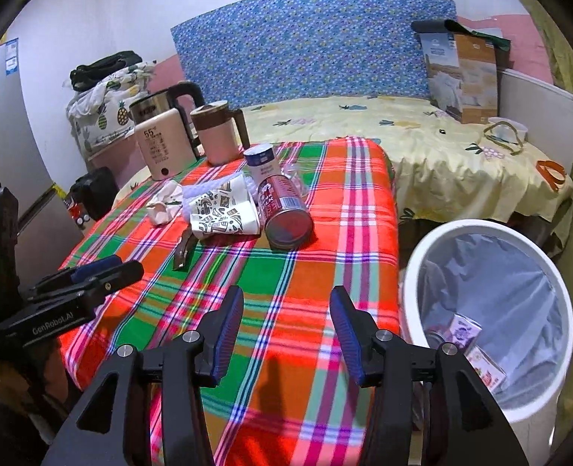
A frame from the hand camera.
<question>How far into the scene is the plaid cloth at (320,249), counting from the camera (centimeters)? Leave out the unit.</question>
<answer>24.0</answer>
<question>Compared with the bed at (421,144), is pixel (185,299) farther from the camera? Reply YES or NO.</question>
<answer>NO</answer>
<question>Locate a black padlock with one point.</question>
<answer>no black padlock visible</answer>
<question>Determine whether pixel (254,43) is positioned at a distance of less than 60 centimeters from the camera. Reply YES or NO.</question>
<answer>NO</answer>
